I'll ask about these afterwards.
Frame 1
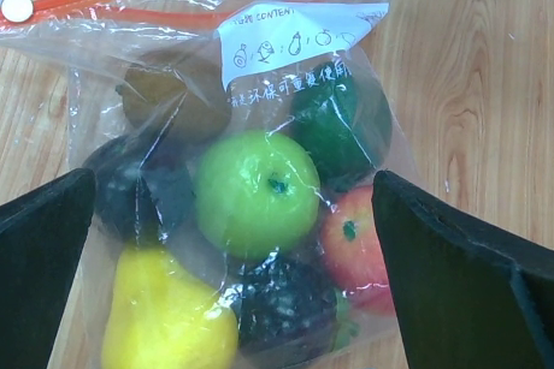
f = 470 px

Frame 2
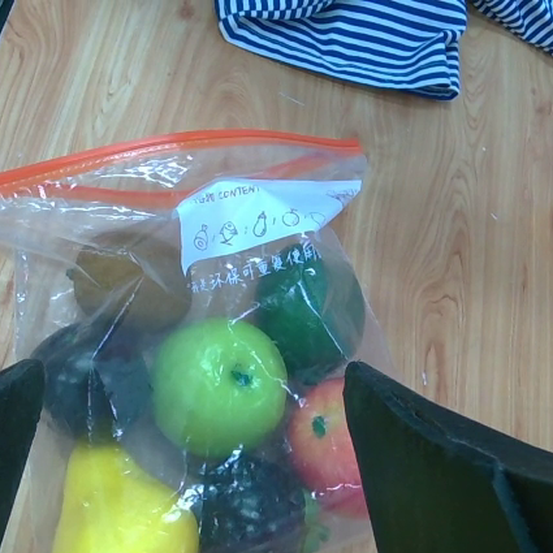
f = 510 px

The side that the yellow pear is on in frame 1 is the left.
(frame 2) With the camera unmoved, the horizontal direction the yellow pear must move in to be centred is right.
